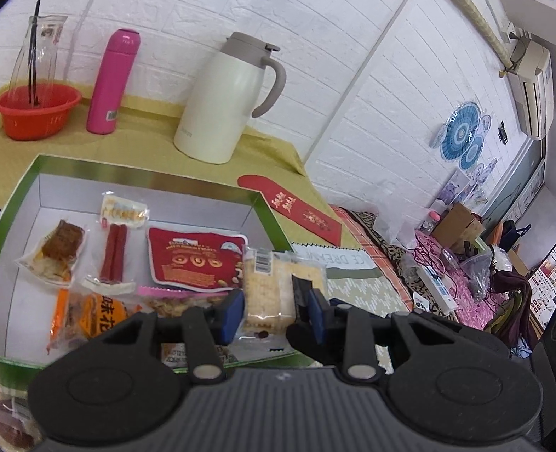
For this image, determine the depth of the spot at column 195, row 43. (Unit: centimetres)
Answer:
42.3 centimeters
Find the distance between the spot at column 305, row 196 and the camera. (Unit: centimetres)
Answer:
58.3 centimeters
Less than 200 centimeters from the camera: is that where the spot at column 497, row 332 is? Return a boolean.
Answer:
true
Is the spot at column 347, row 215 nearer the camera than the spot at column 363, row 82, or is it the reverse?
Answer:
the spot at column 363, row 82
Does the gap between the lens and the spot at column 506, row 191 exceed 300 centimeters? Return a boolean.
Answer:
false
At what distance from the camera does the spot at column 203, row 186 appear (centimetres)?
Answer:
29.3 centimeters
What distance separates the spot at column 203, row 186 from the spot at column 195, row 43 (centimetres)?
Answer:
36.0 centimeters
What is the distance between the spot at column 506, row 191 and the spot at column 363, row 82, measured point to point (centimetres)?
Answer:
204.8 centimeters
